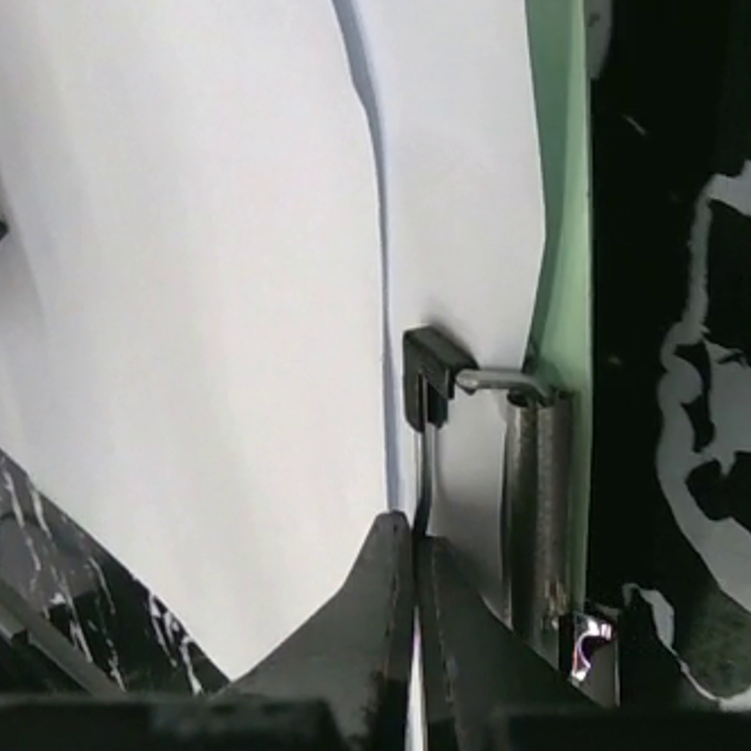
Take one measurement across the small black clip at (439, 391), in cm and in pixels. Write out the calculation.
Physical size ~ 1.6 cm
Edges: (439, 331), (439, 426)
Apparent size = 426 - 331 = 95 px
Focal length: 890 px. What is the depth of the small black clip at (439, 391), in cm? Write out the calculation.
Distance from the camera = focal length * physical size / apparent size = 890 * 1.6 / 95 = 15.0 cm
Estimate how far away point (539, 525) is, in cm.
13.5
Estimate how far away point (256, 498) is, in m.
0.238
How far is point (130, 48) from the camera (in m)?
0.210
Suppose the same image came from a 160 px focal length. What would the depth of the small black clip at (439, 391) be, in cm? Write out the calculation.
Distance from the camera = focal length * physical size / apparent size = 160 * 1.6 / 95 = 2.7 cm
